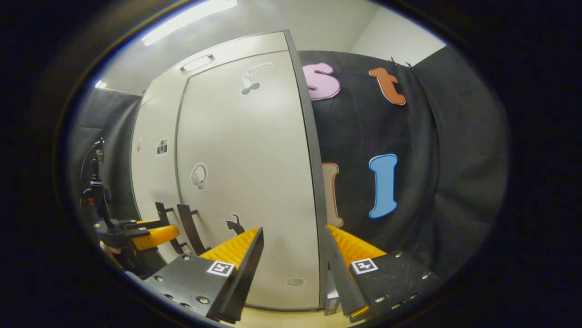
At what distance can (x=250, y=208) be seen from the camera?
21.2 centimetres

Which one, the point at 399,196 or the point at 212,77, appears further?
the point at 399,196

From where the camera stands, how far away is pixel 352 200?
1.645 feet

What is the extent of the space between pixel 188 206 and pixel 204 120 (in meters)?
0.173

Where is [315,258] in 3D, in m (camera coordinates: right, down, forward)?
(0.040, 0.175, 0.202)

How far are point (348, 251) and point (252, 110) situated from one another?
0.803ft

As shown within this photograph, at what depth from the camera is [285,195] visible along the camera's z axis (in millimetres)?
209

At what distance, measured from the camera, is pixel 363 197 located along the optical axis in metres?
0.498

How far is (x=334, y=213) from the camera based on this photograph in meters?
0.509

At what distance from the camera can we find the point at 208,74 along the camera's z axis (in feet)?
0.742

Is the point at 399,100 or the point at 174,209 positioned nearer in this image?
the point at 174,209

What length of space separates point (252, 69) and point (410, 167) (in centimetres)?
68.6

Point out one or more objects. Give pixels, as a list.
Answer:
- floor [281,316]

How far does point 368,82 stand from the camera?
1.624ft

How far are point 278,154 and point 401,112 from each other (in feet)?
2.118

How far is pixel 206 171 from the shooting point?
8.55 inches

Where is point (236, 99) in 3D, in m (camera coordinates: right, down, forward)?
(-0.097, -0.137, 0.218)

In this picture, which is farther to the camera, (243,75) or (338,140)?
(338,140)
